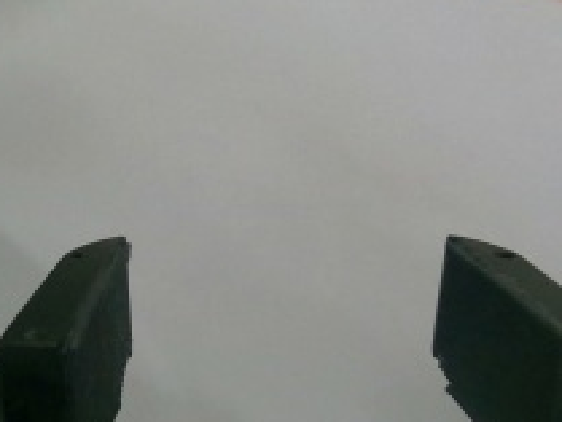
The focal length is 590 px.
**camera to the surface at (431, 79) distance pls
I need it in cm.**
That's 27.5 centimetres.

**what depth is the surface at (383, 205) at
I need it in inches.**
Looks like 9.1 inches.

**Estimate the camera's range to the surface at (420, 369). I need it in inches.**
Roughly 7.6 inches.

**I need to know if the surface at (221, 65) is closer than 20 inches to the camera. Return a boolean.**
True

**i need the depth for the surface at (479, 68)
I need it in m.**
I'd estimate 0.280 metres.

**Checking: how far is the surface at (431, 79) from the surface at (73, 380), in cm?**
Just about 24.1 centimetres.

